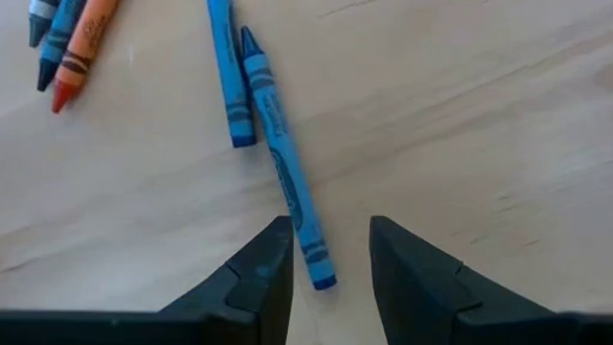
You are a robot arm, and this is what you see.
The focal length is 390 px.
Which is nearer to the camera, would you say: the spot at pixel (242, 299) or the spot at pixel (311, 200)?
spot at pixel (242, 299)
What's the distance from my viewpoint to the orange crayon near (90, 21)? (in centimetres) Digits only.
13.9
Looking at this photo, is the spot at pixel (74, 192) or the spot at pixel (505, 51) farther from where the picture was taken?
spot at pixel (74, 192)
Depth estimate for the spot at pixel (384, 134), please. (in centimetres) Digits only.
13.1
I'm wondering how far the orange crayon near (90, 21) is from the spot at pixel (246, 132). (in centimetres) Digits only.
7.2
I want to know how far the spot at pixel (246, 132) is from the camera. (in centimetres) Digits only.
13.3
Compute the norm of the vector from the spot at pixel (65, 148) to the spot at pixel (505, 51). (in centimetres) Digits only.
16.3
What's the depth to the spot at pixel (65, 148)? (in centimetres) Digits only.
15.1
